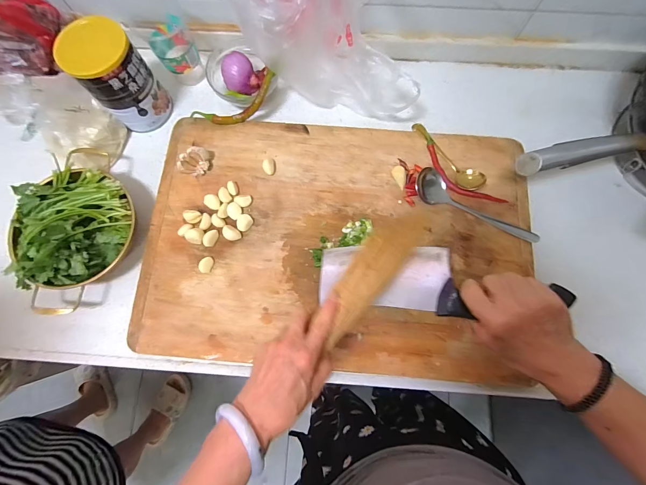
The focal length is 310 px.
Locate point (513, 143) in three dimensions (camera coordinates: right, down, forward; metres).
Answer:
(0.320, -0.166, 0.514)

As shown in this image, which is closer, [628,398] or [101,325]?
[628,398]

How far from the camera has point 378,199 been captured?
19.89 inches

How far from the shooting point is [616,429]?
26.8cm

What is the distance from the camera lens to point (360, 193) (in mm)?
505

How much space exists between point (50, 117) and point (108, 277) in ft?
0.853

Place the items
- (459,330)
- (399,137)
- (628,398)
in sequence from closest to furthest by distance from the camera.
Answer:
(628,398), (459,330), (399,137)

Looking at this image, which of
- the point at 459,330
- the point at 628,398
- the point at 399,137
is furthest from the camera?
the point at 399,137

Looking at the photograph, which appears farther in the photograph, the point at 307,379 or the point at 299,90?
the point at 299,90

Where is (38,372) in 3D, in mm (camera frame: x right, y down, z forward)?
(-516, 235, 555)

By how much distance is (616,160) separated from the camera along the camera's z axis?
53.0 centimetres

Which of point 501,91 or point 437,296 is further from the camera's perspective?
point 501,91

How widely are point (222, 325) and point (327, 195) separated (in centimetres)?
26.0

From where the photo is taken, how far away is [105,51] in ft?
1.423

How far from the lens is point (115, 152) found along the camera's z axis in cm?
54.6

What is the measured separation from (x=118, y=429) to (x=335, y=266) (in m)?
1.233

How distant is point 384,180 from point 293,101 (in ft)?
0.745

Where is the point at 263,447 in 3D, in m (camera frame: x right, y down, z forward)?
(-0.055, 0.190, 0.284)

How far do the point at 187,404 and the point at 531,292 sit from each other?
127.3 centimetres

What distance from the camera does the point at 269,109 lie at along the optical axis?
567 millimetres

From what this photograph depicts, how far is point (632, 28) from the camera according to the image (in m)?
0.536

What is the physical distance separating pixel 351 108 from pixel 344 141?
0.081 metres

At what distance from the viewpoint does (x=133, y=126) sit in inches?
21.51
